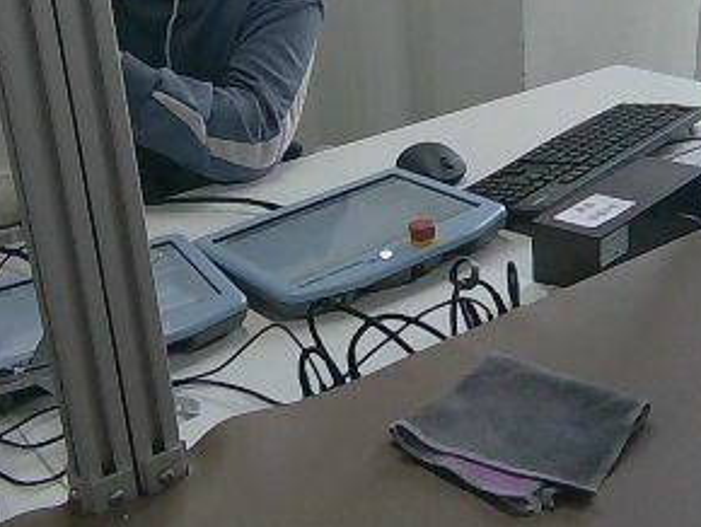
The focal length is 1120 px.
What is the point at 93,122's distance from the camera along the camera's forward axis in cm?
60.2

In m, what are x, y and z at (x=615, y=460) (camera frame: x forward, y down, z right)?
(0.685, 0.118, 0.160)

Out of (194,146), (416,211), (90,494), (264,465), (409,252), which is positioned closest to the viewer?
(90,494)

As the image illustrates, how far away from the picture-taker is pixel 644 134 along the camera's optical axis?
140.0 cm

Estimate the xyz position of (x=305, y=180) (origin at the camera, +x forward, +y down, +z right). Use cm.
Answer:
(142.2, -10.6, -5.6)

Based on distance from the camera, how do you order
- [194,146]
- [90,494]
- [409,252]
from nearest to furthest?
[90,494] → [409,252] → [194,146]

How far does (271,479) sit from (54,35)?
0.984ft

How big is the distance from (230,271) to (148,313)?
0.506m

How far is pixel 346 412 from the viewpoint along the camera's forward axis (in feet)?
2.511

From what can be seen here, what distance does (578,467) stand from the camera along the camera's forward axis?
67.8 centimetres

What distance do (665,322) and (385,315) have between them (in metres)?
0.288

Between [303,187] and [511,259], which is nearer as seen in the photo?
[511,259]

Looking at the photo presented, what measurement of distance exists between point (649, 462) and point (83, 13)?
0.421 m

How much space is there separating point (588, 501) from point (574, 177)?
67.7 centimetres

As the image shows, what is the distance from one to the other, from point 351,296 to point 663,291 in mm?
337

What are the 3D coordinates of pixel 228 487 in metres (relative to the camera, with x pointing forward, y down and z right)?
(0.701, 0.135, -0.074)

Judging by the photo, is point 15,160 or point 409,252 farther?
point 409,252

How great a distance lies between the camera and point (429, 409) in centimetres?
74.2

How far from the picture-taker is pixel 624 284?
907 mm

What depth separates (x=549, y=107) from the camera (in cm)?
163.3

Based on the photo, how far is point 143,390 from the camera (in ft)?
2.207

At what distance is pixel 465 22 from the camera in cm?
251.9

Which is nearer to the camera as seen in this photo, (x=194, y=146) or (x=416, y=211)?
(x=416, y=211)
